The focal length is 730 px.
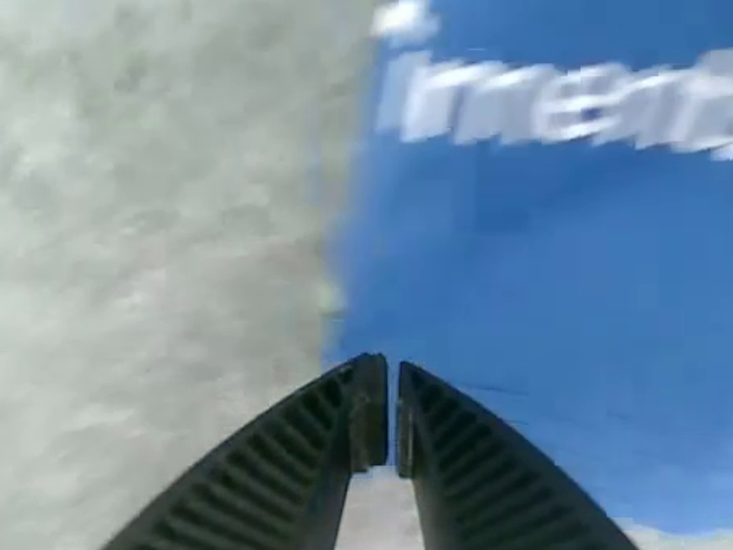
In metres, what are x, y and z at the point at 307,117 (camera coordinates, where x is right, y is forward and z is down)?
(-0.012, 0.156, -0.033)

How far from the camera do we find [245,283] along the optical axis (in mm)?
183

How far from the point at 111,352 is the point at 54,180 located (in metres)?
0.050

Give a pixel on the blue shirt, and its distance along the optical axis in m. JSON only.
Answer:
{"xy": [636, 276], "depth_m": 0.156}

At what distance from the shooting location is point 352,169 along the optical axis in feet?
0.528

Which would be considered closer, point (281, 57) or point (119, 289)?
point (281, 57)

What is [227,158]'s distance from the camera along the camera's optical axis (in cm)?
16.5

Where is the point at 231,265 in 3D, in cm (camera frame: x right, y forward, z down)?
(-3.2, 18.1, -0.2)

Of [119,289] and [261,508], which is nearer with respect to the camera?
[261,508]

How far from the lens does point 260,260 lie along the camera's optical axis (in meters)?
0.179

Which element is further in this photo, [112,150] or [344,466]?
[112,150]

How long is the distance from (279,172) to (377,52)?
36 millimetres

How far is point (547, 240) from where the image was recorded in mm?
150

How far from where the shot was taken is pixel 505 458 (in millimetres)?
105

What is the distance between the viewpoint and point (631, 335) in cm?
16.2

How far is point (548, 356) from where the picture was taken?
0.534 ft

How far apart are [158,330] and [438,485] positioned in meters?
0.115

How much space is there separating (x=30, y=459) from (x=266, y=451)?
0.501ft
